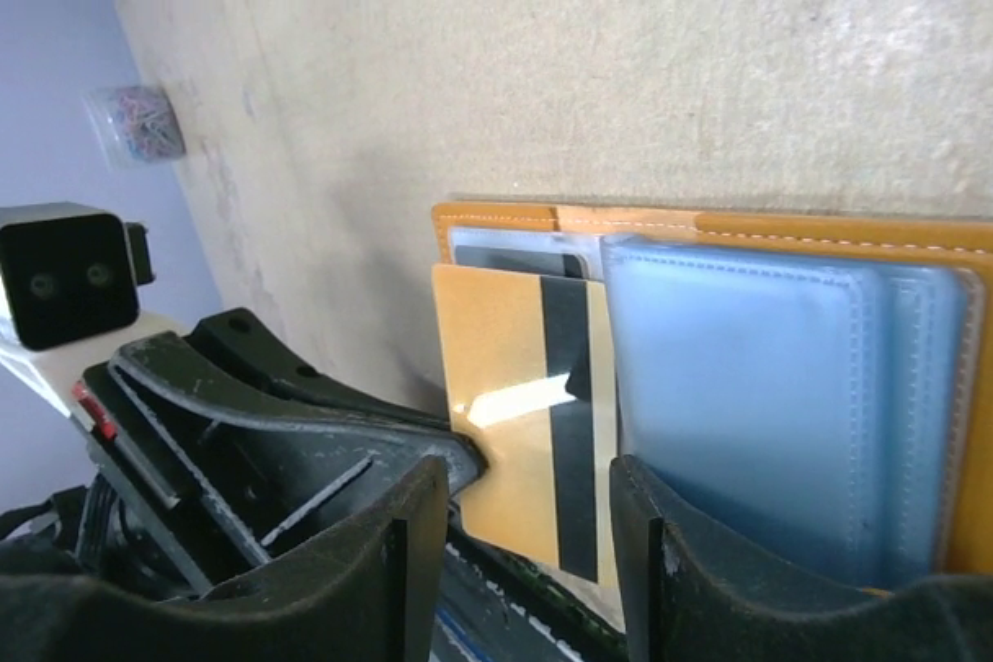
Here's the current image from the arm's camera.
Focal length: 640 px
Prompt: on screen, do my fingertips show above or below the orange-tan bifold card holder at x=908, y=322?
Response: Below.

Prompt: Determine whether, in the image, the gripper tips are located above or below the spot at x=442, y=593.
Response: Above.

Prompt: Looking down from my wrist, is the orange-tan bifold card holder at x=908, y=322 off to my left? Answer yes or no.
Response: No.

